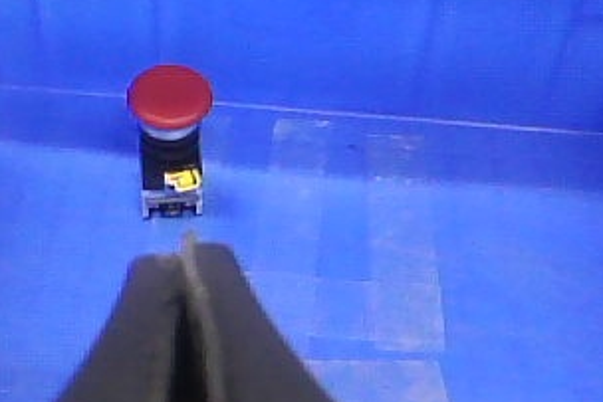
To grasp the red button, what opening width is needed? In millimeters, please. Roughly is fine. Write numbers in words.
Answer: thirty-eight millimetres
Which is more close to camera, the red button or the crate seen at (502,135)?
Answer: the red button
